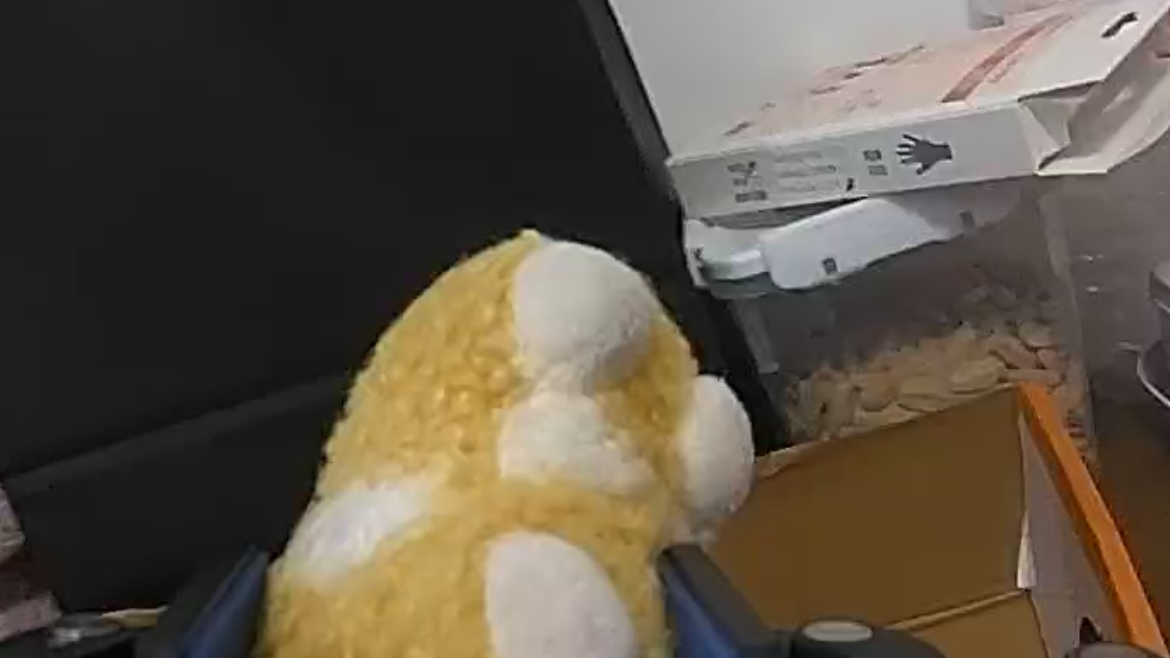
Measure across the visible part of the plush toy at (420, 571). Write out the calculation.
Real size ~ 3.7 cm
Opposite edges: (285, 556), (660, 598)
Size in pixels = sqrt((660 - 285)**2 + (598 - 556)**2) = 377 px
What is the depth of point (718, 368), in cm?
37.0
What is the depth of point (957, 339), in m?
0.372
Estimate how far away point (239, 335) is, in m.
0.397
